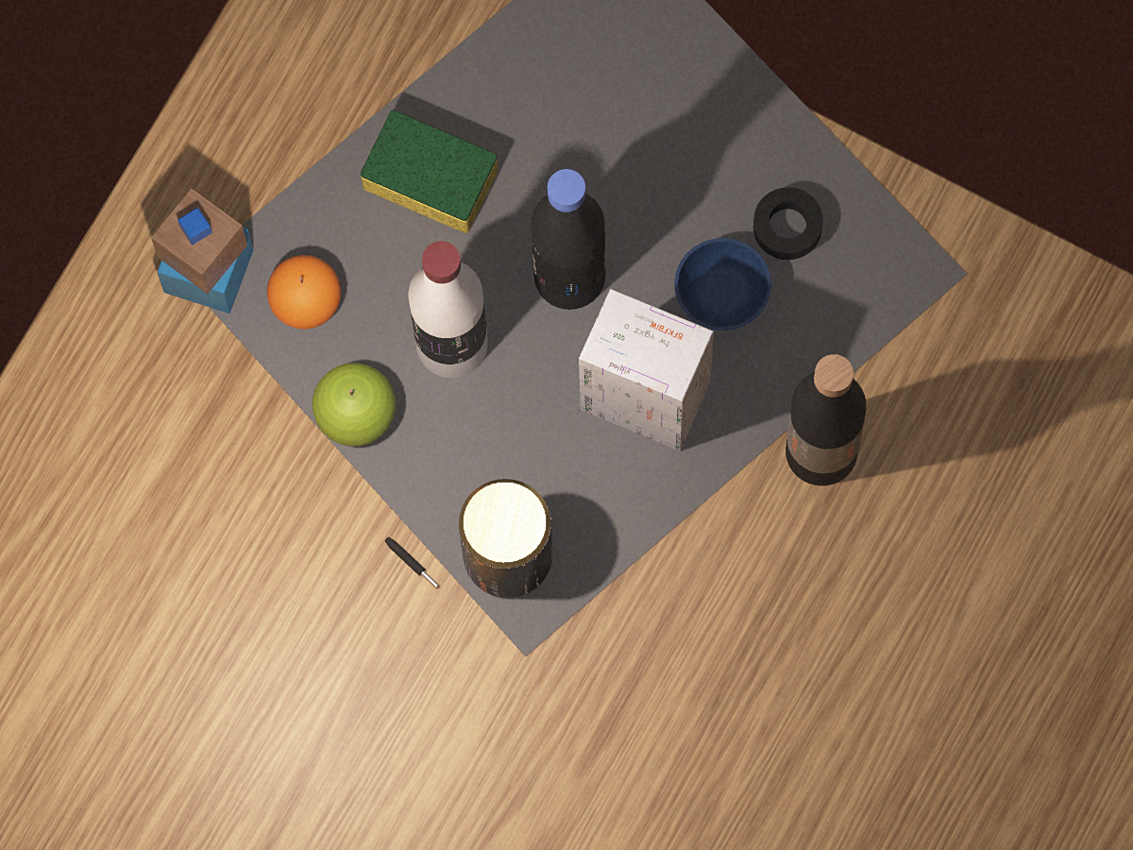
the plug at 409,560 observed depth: 3.69 m
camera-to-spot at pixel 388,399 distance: 3.68 m
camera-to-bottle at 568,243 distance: 3.60 m
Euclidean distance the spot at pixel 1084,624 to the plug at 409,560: 0.56 m
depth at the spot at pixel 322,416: 3.68 m
